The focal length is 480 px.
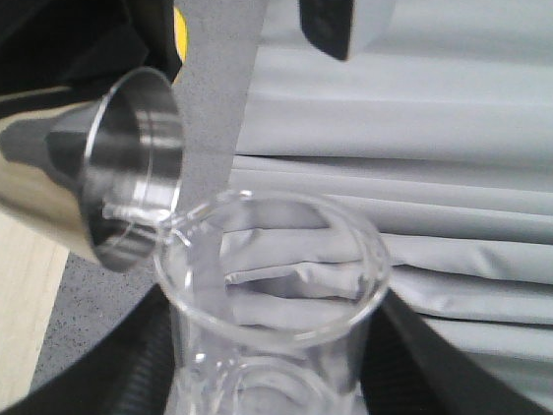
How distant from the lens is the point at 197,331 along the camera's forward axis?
0.10m

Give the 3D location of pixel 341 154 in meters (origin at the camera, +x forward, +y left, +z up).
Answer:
(0.680, -0.093, 0.075)

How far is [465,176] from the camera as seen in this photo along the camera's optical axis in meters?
0.66

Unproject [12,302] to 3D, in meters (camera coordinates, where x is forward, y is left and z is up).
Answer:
(0.292, 0.158, -0.056)

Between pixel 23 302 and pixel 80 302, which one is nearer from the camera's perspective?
pixel 23 302

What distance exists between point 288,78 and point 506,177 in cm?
34.0

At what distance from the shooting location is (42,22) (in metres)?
0.13

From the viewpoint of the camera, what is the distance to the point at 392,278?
0.58 meters

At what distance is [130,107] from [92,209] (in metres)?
0.03

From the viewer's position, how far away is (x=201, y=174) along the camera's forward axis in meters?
0.59

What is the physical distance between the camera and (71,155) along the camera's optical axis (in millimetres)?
88

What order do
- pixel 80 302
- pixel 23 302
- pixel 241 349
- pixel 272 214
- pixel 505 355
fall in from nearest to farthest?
pixel 241 349 → pixel 272 214 → pixel 23 302 → pixel 80 302 → pixel 505 355

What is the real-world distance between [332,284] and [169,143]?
0.06 meters

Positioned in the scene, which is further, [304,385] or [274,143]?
[274,143]

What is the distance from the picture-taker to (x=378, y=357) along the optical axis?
4.02 inches

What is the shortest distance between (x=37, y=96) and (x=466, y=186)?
588 mm

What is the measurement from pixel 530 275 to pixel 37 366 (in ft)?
1.70

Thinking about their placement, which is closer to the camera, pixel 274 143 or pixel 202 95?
pixel 202 95

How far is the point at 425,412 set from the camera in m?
0.08

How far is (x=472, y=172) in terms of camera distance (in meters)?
0.66

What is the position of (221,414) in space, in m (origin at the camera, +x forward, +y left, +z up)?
(0.109, 0.012, -0.046)

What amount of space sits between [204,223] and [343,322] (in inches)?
1.32

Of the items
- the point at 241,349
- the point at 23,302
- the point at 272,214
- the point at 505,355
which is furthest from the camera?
the point at 505,355
